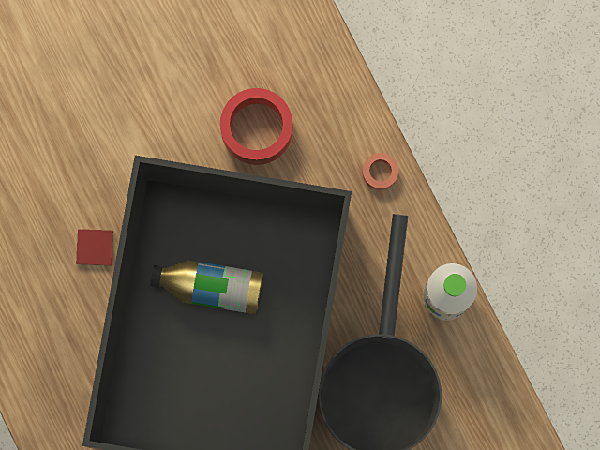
distance from camera to the bottle at (x=449, y=292) (metres) = 2.90
pixel (x=72, y=19) depth value (metres) = 3.11
closer to viewer pixel (x=477, y=127) vs pixel (x=20, y=416) = pixel (x=20, y=416)
